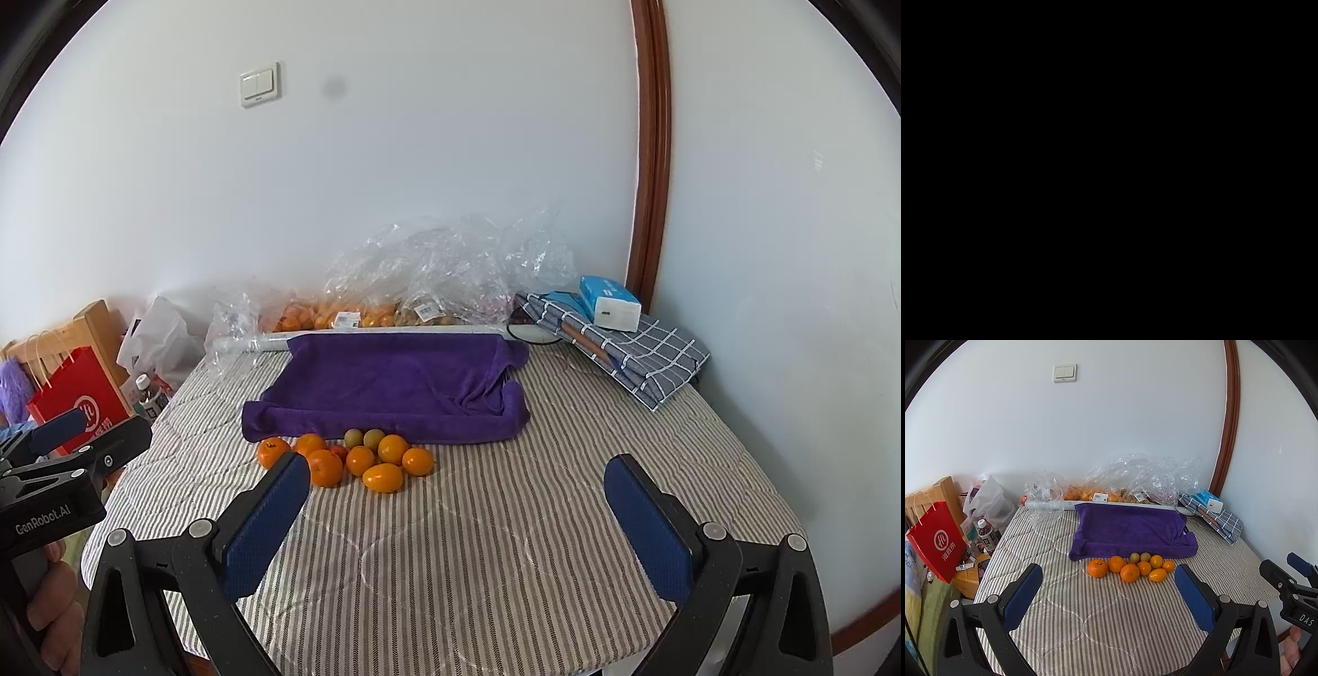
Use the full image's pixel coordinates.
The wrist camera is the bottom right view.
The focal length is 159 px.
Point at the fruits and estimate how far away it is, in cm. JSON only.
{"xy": [1130, 567], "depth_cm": 32.5}
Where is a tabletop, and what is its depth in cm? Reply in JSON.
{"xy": [1112, 619], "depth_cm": 25.2}
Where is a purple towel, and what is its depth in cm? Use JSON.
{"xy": [1132, 531], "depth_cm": 48.3}
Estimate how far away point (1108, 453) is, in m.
0.616
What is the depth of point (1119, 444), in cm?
60.0
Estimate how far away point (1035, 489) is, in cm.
49.8
